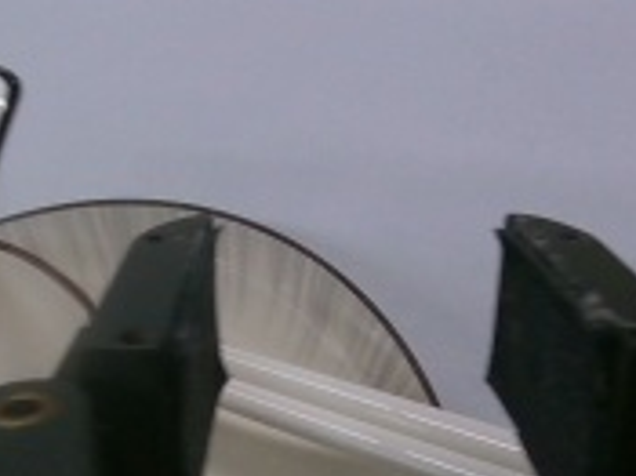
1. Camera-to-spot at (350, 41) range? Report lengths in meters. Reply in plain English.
The depth is 0.262 metres.
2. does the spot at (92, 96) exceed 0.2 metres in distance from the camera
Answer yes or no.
yes
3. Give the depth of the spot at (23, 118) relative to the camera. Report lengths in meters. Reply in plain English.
0.273 metres.
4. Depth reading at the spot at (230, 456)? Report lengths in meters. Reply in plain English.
Depth: 0.176 metres.
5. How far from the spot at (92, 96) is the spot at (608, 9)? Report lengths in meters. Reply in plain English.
My estimate is 0.168 metres.
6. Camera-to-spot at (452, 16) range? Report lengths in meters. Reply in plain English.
Close to 0.259 metres.
